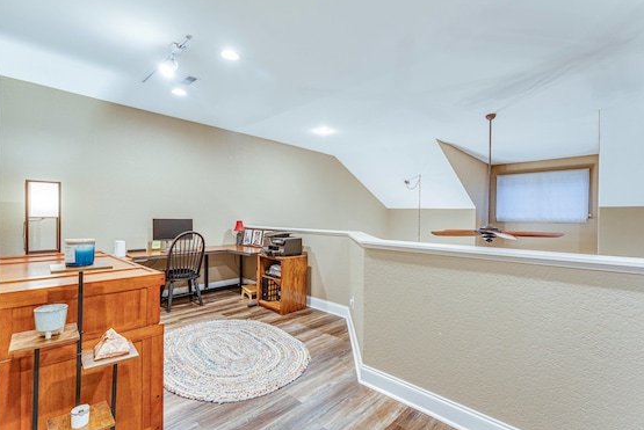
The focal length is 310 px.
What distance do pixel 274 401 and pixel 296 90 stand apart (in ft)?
9.34

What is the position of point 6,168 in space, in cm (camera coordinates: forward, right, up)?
(318, -318, 47)

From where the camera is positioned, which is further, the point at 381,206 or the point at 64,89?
the point at 381,206

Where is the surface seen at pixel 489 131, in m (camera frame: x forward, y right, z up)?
(4.26, 2.36, 1.18)

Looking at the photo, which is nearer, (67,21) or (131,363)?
(131,363)

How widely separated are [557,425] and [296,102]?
350 cm

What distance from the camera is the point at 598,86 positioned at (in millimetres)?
2847

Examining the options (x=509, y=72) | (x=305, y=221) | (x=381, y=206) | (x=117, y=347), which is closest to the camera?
(x=117, y=347)

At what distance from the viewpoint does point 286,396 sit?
6.86ft

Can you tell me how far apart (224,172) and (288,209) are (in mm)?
1444

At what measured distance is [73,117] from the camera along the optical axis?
359 cm

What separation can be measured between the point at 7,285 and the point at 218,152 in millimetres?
3722

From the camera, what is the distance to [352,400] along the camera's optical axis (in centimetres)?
204

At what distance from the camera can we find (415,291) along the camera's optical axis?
193 cm

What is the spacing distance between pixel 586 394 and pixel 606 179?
10.9 feet

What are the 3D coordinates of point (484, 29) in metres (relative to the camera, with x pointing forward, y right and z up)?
(2.09, 1.12, 1.28)

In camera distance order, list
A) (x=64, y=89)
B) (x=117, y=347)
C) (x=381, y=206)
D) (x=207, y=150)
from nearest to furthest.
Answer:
(x=117, y=347) → (x=64, y=89) → (x=207, y=150) → (x=381, y=206)

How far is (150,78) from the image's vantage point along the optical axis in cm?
310

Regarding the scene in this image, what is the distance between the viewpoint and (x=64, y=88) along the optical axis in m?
3.47

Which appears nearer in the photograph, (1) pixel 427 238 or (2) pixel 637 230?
(2) pixel 637 230

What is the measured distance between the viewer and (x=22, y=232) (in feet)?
10.7

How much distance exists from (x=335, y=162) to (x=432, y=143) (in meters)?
2.33

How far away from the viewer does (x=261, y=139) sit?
5.38 meters
